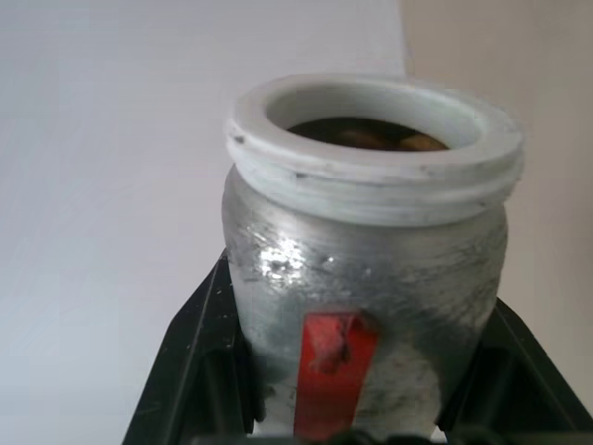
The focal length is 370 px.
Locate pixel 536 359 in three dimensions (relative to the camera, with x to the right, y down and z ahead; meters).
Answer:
(0.041, 0.023, 0.061)

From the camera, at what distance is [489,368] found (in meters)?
0.06

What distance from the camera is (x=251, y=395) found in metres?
0.07

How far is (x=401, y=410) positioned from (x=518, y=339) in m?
0.02

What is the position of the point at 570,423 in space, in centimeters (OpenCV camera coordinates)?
(4.2, 3.1, 5.6)

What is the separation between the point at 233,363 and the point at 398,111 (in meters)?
0.05

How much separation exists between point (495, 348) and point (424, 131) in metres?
0.04

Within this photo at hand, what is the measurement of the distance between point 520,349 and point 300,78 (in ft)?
0.20

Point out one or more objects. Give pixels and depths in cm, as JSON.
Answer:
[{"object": "jar", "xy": [371, 269], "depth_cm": 5.3}]

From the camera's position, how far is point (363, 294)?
0.06m

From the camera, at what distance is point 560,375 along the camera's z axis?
61 mm

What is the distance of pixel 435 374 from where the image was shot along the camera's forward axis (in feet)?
0.20

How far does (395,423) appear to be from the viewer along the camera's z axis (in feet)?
0.21

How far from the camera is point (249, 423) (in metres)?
0.07

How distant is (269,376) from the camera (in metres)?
0.06
